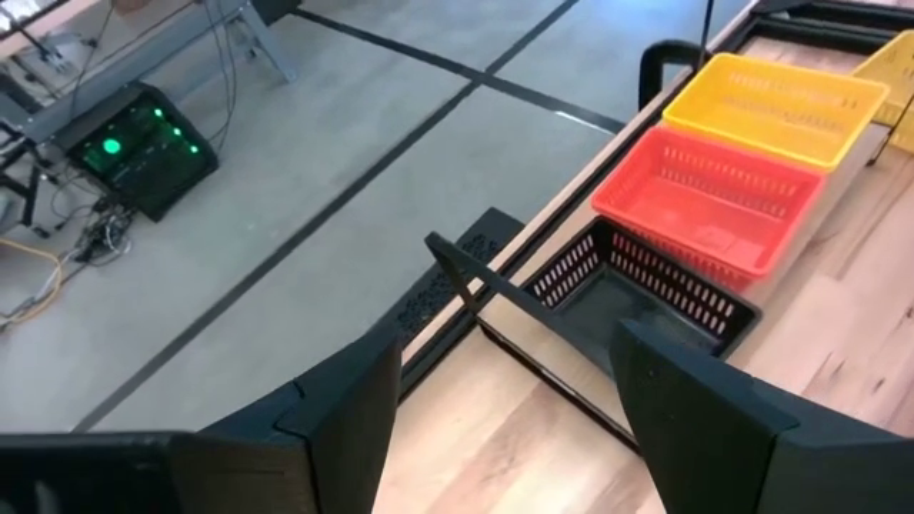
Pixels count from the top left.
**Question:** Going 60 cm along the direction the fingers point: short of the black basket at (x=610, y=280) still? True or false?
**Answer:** False.

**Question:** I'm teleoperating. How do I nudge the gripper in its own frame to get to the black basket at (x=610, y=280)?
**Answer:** 134 mm to the right; 116 mm down; 321 mm forward.

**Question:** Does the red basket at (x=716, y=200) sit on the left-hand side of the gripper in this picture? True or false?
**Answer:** False.

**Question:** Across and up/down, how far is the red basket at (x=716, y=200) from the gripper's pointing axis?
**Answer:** 242 mm to the right; 44 mm down.

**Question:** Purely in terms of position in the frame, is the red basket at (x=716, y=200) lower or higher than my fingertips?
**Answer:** Higher.

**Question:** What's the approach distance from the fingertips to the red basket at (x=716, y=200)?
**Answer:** 355 mm.

